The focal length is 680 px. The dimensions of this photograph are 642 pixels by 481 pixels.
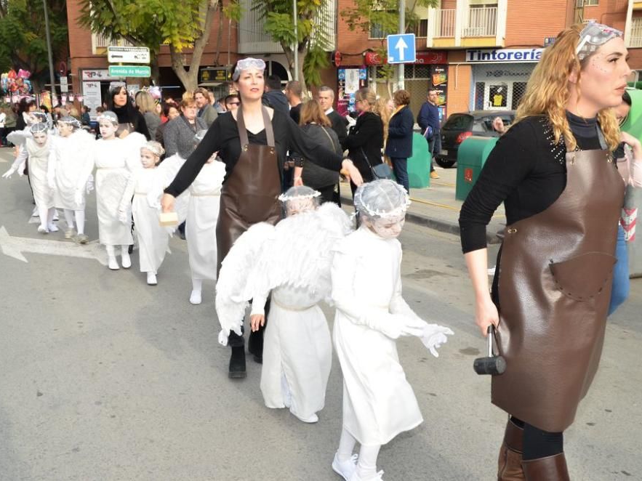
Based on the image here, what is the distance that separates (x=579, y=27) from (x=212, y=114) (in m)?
7.30

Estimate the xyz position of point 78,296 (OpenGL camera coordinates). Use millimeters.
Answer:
(-2208, -512, -6176)

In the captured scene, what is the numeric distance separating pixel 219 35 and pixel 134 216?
2587cm

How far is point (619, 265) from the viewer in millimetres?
2582

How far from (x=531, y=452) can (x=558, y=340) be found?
45 cm

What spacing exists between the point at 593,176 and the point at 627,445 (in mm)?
1913

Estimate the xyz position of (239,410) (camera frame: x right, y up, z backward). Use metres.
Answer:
(-0.47, -0.97, -3.91)

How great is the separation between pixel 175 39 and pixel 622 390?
21.6 m

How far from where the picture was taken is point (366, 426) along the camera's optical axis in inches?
116

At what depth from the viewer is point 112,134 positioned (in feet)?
24.0

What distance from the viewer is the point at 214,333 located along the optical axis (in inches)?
205

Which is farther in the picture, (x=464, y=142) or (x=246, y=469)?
(x=464, y=142)

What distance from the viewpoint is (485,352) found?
4.75m

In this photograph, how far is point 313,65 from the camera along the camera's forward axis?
27951 millimetres

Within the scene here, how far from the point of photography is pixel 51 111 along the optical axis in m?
21.8

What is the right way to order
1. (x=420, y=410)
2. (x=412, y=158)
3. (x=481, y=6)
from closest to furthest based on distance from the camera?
(x=420, y=410)
(x=412, y=158)
(x=481, y=6)

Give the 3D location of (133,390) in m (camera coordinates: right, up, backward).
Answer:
(-1.15, -0.92, -4.15)

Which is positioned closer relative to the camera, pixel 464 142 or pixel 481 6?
pixel 464 142

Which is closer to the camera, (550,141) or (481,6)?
(550,141)

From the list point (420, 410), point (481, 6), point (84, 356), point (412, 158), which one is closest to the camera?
point (420, 410)

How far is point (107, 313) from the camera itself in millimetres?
5697

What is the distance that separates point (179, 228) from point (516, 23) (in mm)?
23657

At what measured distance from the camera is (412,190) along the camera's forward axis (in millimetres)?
12068
